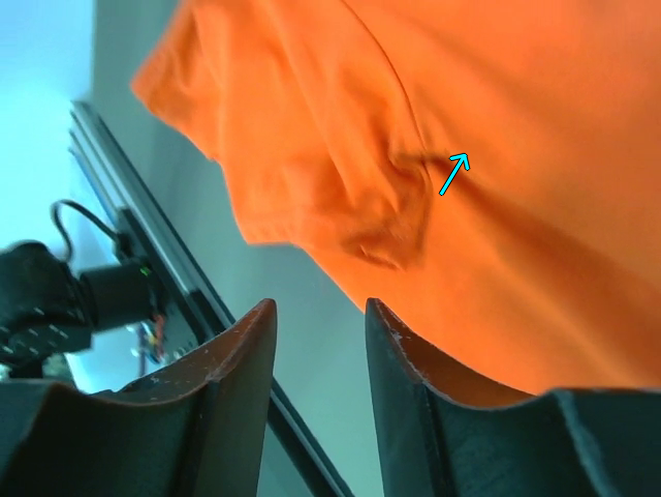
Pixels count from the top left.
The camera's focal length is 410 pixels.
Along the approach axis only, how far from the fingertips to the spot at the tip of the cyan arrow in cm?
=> Approx. 4.1 cm
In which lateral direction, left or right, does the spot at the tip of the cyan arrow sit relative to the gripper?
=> Right
